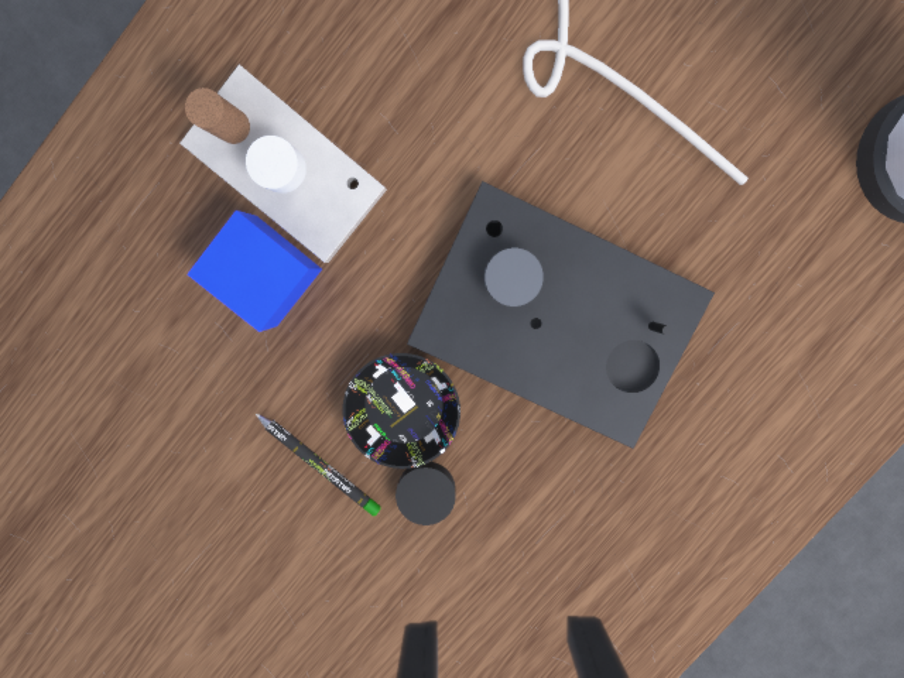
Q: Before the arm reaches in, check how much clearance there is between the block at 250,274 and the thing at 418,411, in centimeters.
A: 6.5 cm
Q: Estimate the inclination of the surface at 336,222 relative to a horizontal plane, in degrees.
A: 0°
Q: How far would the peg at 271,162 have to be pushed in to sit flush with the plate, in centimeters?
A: 2.2 cm
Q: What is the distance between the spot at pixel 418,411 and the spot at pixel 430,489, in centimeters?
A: 5.6 cm
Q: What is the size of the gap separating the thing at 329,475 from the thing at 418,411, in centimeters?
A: 3.4 cm
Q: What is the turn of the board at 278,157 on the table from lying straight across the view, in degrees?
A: 40°
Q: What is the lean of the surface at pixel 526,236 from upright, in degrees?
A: 90°
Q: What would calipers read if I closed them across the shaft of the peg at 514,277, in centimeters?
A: 3.7 cm
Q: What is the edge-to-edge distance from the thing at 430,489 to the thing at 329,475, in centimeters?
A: 1.4 cm
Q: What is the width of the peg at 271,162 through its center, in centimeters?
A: 3.3 cm
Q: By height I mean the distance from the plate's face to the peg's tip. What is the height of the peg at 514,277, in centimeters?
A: 1.8 cm
